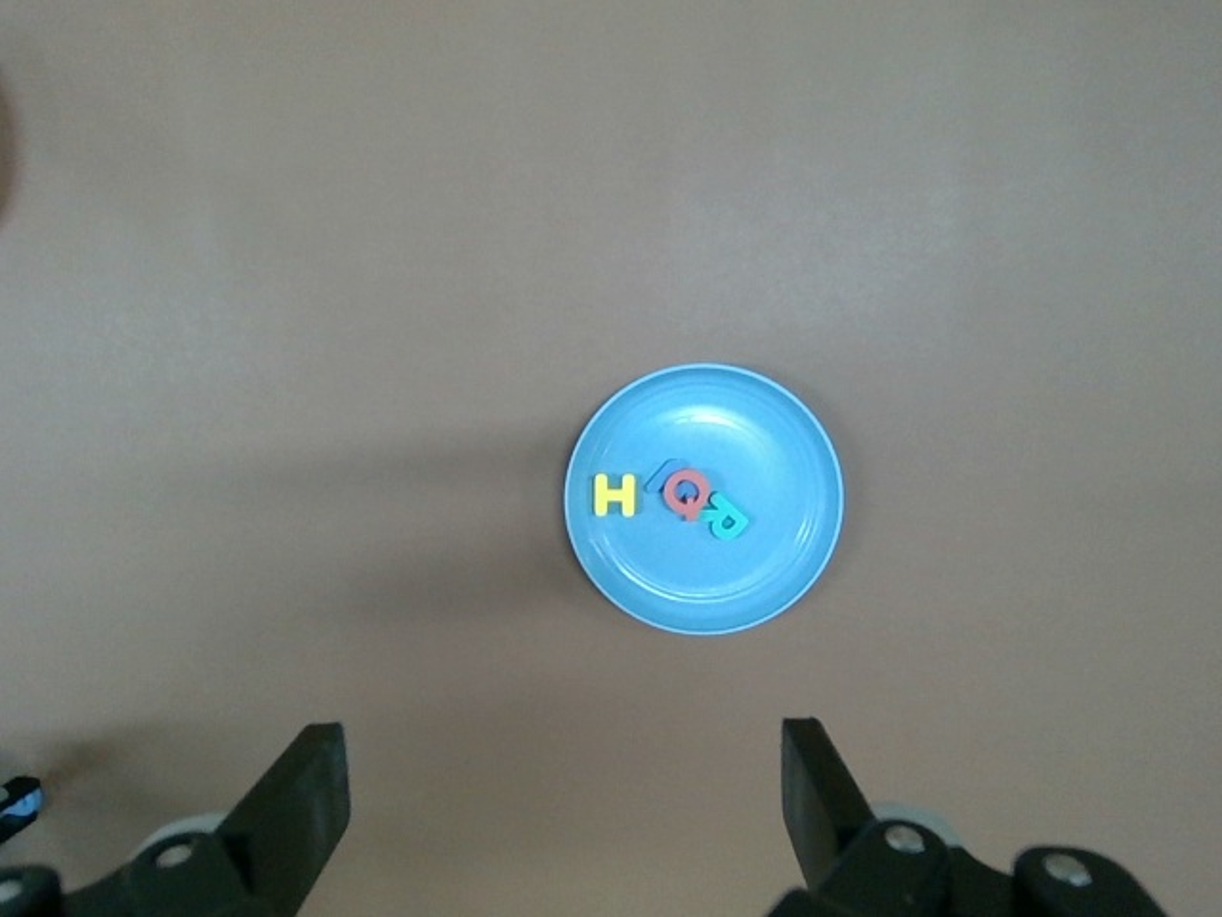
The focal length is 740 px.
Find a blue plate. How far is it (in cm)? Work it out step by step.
Pixel: (701, 482)
Endpoints: (566, 499), (842, 499)
Size in the image = 842 - 566 = 276 px
Physical size ~ 19.7 cm
Depth = focal length * physical size / size in the image = 740 * 19.7 / 276 = 52.8 cm
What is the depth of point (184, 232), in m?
0.550
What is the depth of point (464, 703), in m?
0.590
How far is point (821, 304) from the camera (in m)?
0.524
